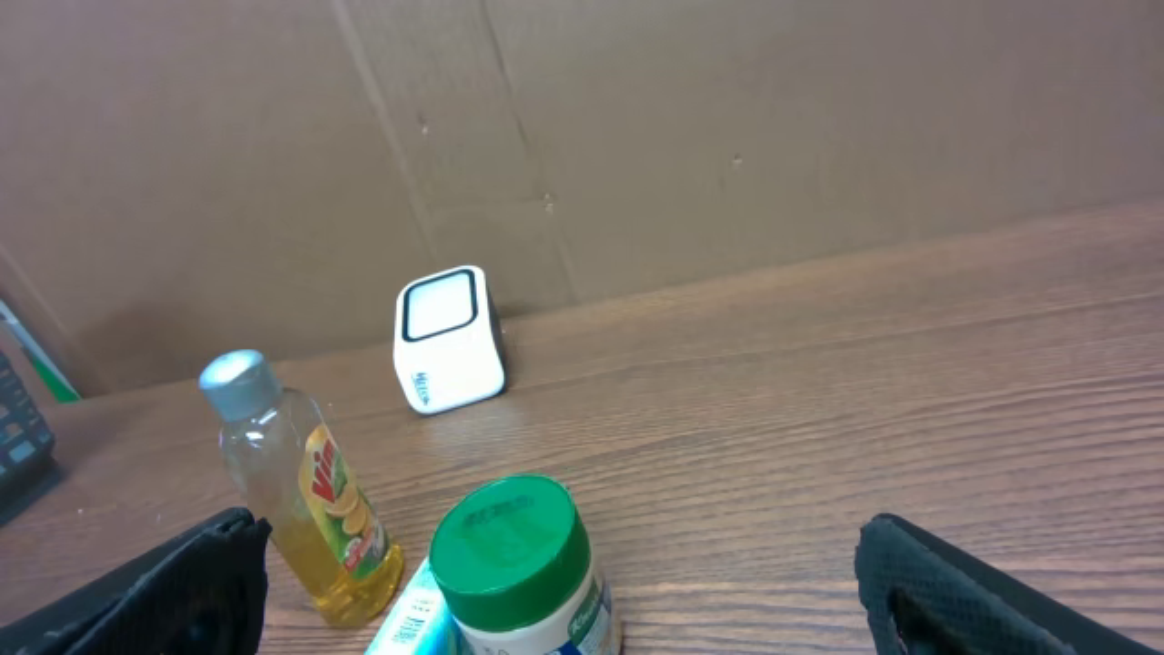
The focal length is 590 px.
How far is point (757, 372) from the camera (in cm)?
44.7
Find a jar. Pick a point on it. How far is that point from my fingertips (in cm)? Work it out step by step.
Where the fingertips would meet: pixel (575, 541), depth ≈ 9.5 cm
Jar: pixel (522, 584), depth ≈ 22.5 cm
Forward = object depth - fingertip depth = 22.5 - 9.5 = 13.0 cm
Right of the fingertips ≈ -2.0 cm
Down from the fingertips ≈ 6.4 cm
Straight-line distance = √(forward² + right² + down²) = √(13.0² + (-2.0)² + 6.4²) = 14.6 cm
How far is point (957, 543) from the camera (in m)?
0.277
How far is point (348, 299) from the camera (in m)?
0.717
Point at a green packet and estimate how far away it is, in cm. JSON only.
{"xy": [422, 619], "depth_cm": 26.4}
